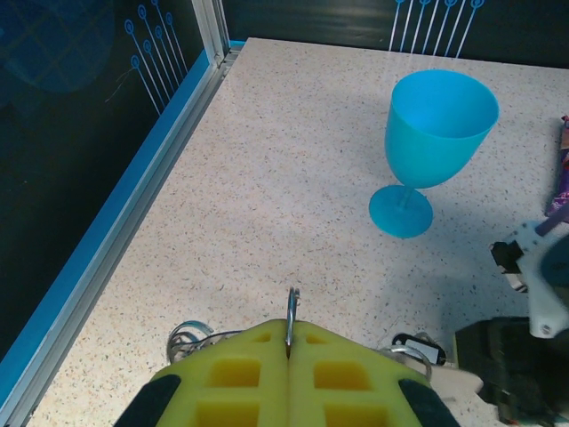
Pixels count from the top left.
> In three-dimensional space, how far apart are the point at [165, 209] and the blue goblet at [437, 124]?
approx 331mm
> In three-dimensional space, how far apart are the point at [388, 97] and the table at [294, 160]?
approx 190mm
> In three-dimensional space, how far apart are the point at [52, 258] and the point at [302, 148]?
approx 343mm
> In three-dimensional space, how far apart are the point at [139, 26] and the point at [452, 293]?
approx 518mm
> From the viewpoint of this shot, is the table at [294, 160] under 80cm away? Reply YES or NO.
YES.
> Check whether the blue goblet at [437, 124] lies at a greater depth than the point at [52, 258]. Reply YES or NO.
NO.
